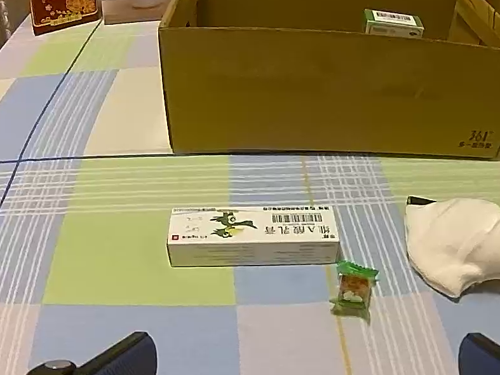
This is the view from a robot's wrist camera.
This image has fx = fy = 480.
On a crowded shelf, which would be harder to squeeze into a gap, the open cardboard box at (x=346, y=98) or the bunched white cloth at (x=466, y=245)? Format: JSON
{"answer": "the open cardboard box"}

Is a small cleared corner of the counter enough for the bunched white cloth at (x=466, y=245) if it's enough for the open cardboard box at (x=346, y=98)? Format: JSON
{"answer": "yes"}

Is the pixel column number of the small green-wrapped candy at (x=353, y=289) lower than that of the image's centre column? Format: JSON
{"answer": "no"}

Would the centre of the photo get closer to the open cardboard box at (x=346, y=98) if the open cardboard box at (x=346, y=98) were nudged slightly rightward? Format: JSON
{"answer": "no"}

